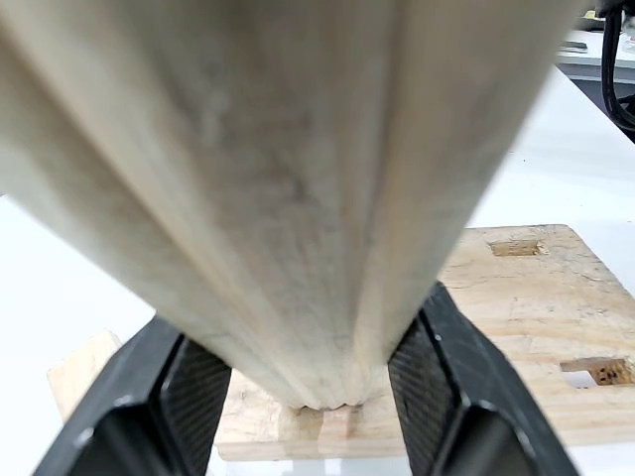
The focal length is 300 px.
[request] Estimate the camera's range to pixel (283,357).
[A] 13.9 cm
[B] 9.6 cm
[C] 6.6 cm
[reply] C
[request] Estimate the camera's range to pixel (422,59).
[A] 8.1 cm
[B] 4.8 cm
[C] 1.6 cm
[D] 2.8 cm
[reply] D
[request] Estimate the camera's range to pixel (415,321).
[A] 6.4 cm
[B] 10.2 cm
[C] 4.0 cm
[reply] A
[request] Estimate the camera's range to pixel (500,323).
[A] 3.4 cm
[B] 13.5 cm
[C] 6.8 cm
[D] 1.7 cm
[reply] B
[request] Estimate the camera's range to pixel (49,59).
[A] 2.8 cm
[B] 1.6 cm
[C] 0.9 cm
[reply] A
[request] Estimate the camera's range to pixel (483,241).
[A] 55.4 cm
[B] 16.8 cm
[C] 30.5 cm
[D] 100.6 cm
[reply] B
